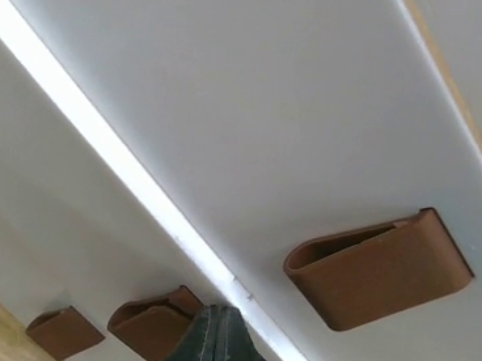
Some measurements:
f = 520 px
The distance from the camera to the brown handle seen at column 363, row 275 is 11.2 centimetres.
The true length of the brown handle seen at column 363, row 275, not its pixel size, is 3.5 centimetres.
